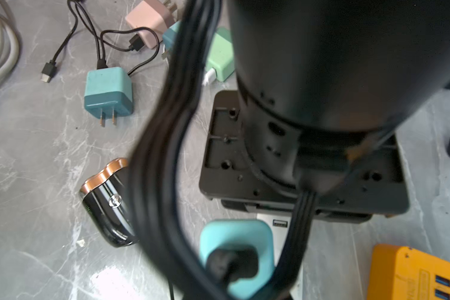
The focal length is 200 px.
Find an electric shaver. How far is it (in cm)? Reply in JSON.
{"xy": [105, 201], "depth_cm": 17.3}
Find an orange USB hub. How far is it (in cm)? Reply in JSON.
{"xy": [413, 295], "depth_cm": 15.3}
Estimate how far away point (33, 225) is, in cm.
19.9
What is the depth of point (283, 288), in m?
0.060
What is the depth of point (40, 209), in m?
0.204
